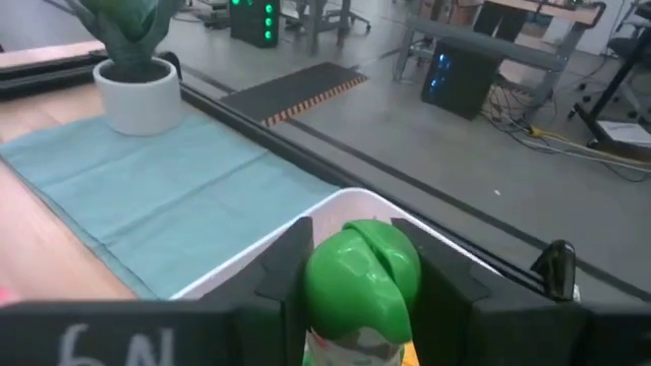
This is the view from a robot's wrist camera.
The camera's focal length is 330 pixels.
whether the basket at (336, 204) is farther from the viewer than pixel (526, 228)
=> No.
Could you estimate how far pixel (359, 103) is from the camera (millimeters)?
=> 2527 millimeters.
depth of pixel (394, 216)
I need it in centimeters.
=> 26.7 centimeters.
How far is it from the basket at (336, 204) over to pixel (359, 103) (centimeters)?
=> 234.9 centimeters.
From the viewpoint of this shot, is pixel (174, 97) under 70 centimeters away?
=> Yes.
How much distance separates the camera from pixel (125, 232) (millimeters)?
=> 319 millimeters.
